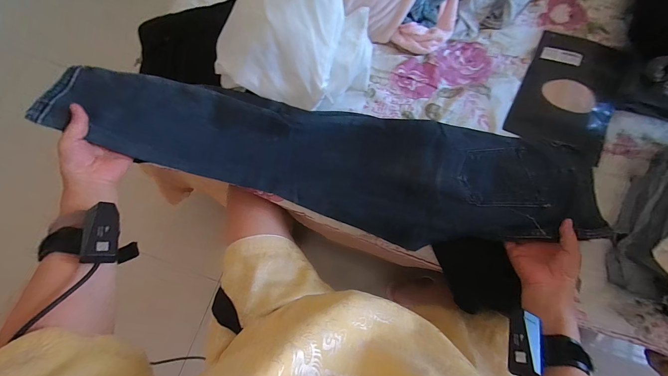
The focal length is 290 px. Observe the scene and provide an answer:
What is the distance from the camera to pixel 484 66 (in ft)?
1.97

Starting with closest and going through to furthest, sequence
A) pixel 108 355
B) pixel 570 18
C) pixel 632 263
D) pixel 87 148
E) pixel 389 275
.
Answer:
pixel 108 355 → pixel 87 148 → pixel 632 263 → pixel 570 18 → pixel 389 275

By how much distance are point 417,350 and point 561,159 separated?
422mm

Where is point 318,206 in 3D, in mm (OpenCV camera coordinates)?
(-27, 33, 517)

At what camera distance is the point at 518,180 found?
0.48 meters

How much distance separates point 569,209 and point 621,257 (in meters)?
0.14

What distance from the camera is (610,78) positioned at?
0.59 metres

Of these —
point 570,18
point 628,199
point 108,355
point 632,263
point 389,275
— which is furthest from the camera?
point 389,275

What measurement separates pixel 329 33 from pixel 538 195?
41.6cm

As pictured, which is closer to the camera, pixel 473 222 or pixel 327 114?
pixel 473 222

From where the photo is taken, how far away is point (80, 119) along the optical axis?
40.1 centimetres

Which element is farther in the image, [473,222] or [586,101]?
[586,101]

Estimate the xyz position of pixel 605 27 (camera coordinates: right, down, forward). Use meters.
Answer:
(0.593, -0.350, 0.630)

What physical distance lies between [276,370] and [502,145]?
0.50m

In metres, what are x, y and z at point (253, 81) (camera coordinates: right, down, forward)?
(-0.130, -0.173, 0.471)

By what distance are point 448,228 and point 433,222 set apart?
2.5 centimetres

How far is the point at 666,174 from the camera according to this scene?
50.2cm

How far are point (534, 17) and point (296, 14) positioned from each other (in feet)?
1.78

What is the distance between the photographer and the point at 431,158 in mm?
505

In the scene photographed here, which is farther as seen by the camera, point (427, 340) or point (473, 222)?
point (473, 222)

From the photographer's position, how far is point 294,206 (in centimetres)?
54.9

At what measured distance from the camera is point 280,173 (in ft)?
1.70

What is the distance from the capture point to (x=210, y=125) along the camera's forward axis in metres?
0.49
